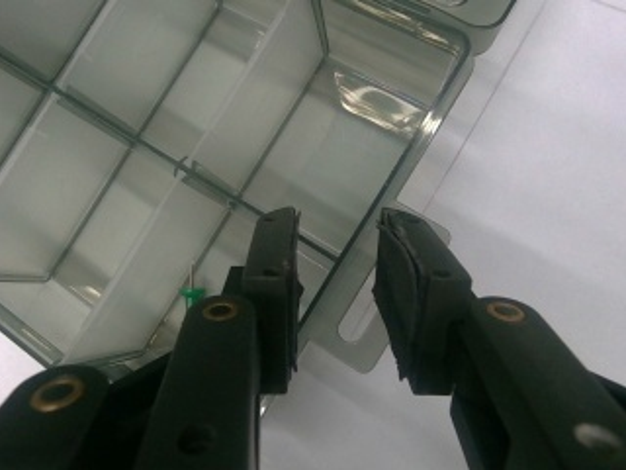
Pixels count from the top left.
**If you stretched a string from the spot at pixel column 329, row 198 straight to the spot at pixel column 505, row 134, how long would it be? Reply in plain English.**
6.1 centimetres

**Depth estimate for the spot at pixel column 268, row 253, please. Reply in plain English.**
8.1 centimetres from the camera.

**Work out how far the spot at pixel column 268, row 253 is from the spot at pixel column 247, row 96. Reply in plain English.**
About 5.8 centimetres, straight-line.

